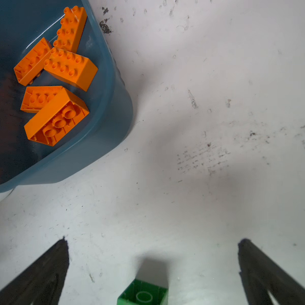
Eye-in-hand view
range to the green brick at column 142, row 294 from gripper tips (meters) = 0.07
